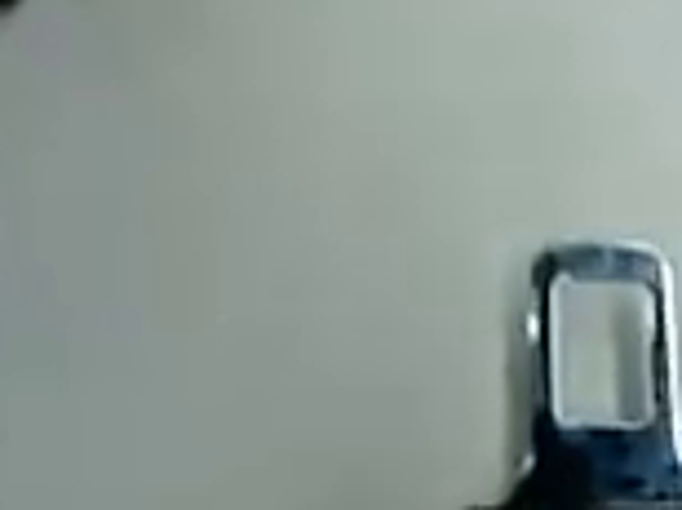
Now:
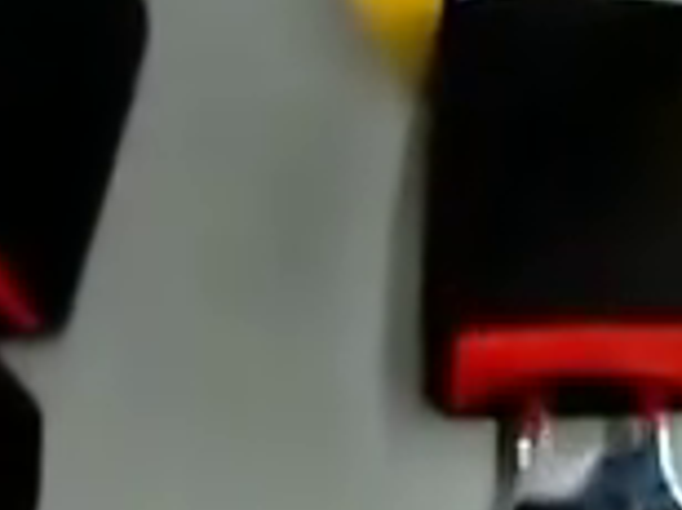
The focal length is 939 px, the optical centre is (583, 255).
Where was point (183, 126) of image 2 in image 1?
out of view
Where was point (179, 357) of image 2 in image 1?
out of view
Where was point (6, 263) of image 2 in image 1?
out of view
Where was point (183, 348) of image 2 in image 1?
out of view
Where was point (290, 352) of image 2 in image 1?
out of view
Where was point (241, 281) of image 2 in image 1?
out of view
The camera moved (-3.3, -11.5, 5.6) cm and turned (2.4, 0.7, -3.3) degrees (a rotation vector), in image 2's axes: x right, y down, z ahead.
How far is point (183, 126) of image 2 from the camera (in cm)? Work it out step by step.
Same point in image 1: out of view, so can't triangulate
Depth by eye: about 17.0 cm
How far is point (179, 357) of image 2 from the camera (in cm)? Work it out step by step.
Same point in image 1: out of view, so can't triangulate
Depth by eye: about 14.8 cm
